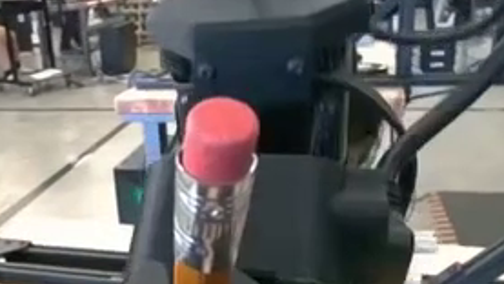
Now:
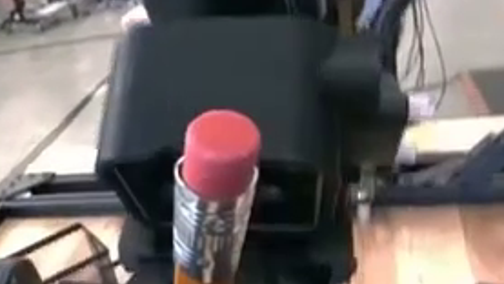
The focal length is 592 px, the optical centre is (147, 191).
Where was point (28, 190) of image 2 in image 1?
[2, 256]
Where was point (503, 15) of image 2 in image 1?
[472, 142]
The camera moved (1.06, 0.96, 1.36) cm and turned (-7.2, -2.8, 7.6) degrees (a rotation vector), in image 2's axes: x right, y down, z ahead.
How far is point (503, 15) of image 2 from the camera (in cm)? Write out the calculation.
In image 1: (472, 142)
Lens distortion: small
With the camera's turn undone = (472, 142) rotated by (7.2, 2.8, -7.6) degrees = (504, 16)
Parallax in x = 504 − 503 = 1 px, too small to triangulate
Depth by eye ≈ 323.0 cm
